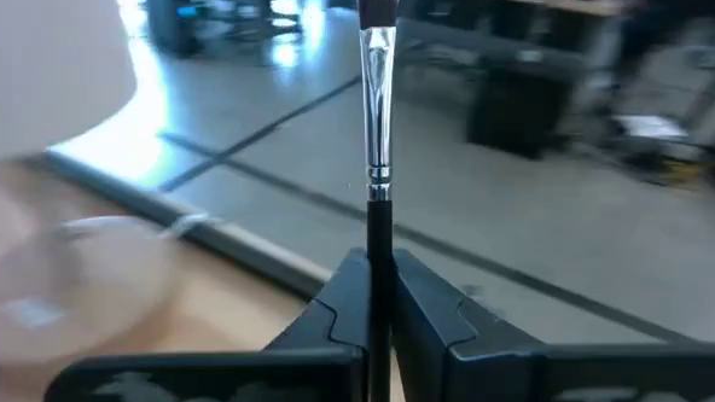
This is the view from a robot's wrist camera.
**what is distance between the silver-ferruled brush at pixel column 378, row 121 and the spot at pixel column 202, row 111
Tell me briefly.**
Roughly 8.7 feet in a straight line.

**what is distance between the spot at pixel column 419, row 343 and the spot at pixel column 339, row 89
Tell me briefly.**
Roughly 9.8 feet in a straight line.

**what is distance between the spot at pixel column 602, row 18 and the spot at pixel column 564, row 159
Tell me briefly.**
Roughly 2.8 feet in a straight line.

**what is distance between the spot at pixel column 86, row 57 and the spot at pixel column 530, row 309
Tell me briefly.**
Roughly 5.3 feet in a straight line.

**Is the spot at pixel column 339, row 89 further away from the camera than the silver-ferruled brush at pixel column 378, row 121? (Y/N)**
Y

